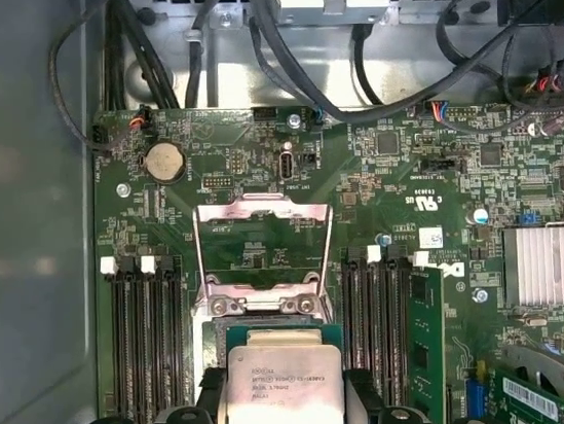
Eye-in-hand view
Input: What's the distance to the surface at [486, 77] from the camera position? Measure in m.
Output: Roughly 0.248 m.
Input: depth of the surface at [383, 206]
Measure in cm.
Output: Roughly 22.8 cm.
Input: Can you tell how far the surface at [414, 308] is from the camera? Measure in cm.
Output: I'd say 21.2 cm.
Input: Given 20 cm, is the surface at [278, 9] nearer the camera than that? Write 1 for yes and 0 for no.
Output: 1
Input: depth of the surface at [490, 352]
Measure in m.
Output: 0.226 m.
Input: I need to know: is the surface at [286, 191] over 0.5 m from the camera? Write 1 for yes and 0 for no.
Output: 0
